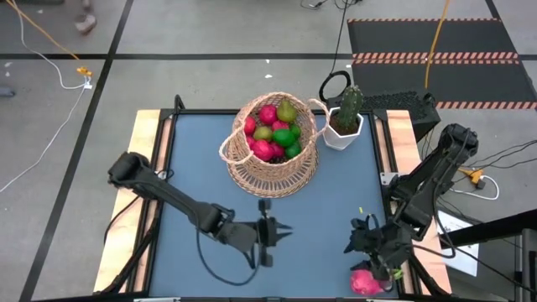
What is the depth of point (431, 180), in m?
0.66
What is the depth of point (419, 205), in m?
0.65
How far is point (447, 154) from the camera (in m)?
0.66
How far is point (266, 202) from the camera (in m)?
0.72
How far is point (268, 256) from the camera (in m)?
0.69
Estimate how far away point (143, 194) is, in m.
0.89
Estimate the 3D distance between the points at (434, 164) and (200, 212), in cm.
68.3
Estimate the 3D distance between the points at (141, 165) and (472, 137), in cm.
84.9
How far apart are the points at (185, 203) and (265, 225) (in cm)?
20.4
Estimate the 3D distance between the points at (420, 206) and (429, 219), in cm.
3.3
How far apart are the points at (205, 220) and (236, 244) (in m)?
0.11
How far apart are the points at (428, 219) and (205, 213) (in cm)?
53.8
